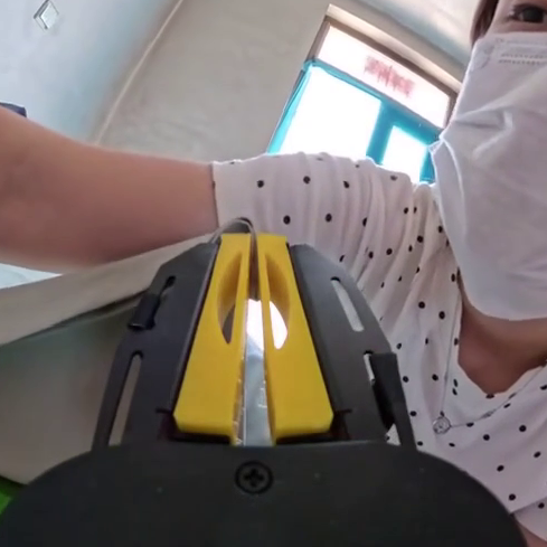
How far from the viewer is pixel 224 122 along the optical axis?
2.563 meters

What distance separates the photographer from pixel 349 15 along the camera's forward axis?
8.177 ft

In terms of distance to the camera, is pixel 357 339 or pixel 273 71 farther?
pixel 273 71

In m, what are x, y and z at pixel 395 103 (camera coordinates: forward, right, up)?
(2.804, 1.288, 1.718)

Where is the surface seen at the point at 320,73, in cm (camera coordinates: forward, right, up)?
(267.2, 48.1, 195.0)

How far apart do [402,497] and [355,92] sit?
338.5 cm

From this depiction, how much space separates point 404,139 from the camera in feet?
9.415

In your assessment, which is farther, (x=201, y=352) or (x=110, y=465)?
(x=201, y=352)

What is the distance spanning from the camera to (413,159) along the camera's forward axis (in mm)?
2907

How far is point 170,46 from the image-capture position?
233.0 cm

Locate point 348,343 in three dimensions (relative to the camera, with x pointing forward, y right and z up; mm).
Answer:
(81, 20, -19)

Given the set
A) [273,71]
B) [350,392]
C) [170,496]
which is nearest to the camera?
[170,496]

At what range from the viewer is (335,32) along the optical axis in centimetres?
263.2

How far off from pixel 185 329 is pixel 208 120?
112.76 inches

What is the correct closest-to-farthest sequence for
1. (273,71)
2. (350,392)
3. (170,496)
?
(170,496) < (350,392) < (273,71)

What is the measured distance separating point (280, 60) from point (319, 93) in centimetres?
49.8

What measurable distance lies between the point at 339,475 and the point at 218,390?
0.108ft

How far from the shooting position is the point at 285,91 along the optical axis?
2.583 metres

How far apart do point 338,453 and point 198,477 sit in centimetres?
2.6

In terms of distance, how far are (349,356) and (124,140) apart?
9.767ft

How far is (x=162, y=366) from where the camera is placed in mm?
74

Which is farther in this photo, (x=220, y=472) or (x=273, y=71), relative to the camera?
(x=273, y=71)

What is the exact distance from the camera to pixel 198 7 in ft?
7.463
